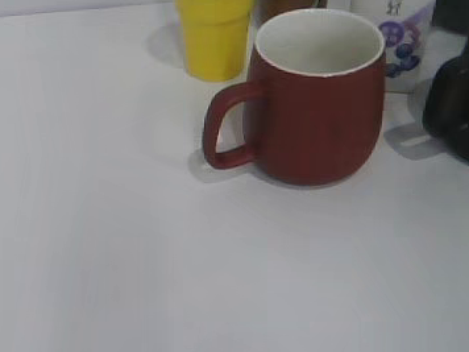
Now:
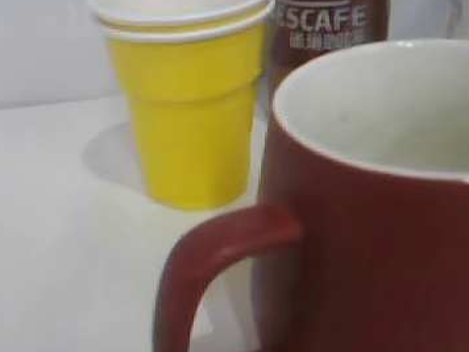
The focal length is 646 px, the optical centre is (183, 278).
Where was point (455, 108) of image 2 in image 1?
[334, 40]
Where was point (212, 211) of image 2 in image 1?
[224, 82]
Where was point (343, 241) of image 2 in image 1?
[276, 97]
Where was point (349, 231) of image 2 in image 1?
[278, 93]
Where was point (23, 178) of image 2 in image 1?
[113, 59]
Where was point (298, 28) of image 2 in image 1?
out of view
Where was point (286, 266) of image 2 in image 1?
[256, 107]
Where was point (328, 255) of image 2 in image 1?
[271, 102]
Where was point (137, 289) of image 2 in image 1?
[186, 122]
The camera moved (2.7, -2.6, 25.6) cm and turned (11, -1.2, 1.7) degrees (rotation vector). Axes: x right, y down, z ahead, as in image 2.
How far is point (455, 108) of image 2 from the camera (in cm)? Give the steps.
Match in image 1: (334, 40)
Lens distortion: small
Corrected for the turn = (334, 40) rotated by (-11, 1.2, -1.7) degrees = (335, 168)
Shift in x = 335 - 455 = -120 px
Pixels from centre = 335 - 183 = 152 px
Depth = (focal length * move right - pixels from centre * move ahead) / shift = (646 * 2.7 - 152 * 25.6) / (-120) = (1744.2 - 3891.2) / (-120) = -2147 / (-120) = 17.9 cm
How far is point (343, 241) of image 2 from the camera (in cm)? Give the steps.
Match in image 1: (276, 97)
Lens distortion: small
Corrected for the turn = (276, 97) rotated by (-11, 1.2, -1.7) degrees = (283, 222)
Shift in x = 283 - 343 = -60 px
Pixels from centre = 283 - 183 = 100 px
Depth = (focal length * move right - pixels from centre * move ahead) / shift = (646 * 2.7 - 100 * 25.6) / (-60) = (1744.2 - 2560) / (-60) = -815.8 / (-60) = 13.6 cm
